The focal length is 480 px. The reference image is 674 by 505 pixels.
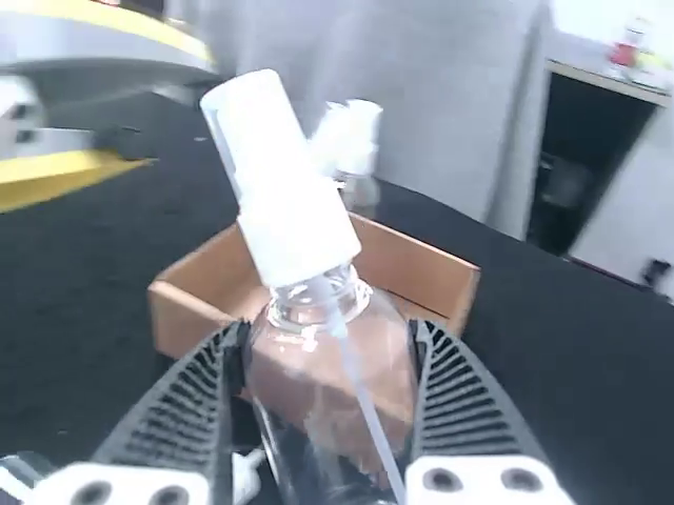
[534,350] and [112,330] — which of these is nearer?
[112,330]

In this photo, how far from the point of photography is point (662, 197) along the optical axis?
59.66 inches

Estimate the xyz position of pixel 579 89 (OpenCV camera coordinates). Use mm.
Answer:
(778, -493, 1504)

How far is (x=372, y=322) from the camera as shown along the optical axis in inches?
4.33

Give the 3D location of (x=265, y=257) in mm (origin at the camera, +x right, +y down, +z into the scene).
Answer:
(-14, 2, 99)

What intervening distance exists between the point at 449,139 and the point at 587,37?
1492 millimetres

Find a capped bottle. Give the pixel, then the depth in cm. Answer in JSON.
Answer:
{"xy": [283, 211], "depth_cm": 9.6}

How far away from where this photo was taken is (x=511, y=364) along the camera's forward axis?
0.332 meters

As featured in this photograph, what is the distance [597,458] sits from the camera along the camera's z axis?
28.4 centimetres

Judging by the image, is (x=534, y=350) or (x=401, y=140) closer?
(x=534, y=350)

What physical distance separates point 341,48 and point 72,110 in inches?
19.57

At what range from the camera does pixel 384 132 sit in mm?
625

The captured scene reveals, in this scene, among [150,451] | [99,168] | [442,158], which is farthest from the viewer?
[442,158]

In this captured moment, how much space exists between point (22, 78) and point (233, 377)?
0.090m

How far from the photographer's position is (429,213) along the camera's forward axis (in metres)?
0.480

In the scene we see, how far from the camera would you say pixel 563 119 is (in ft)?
5.170

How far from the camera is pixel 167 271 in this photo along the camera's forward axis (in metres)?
0.269

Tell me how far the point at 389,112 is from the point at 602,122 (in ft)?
4.018
